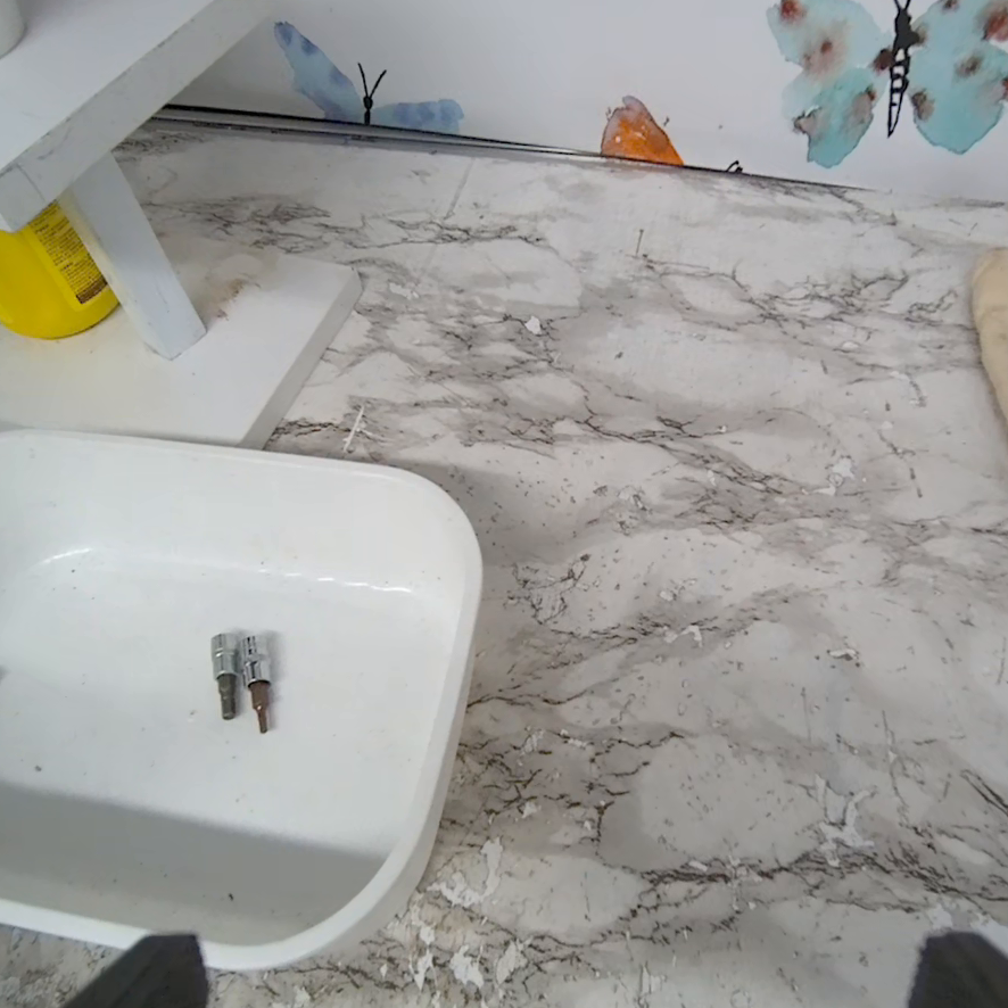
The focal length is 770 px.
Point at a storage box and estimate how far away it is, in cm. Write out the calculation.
Pixel: (460, 627)
Endpoints: (46, 934), (145, 440)
Size in the image = sqrt((145 - 46)^2 + (934 - 440)^2) = 504 px
Real size ≈ 17.2 cm
Depth = focal length * real size / size in the image = 770 * 17.2 / 504 = 26.3 cm
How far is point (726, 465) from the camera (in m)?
0.366
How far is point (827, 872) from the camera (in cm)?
27.1
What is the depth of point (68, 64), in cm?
26.9
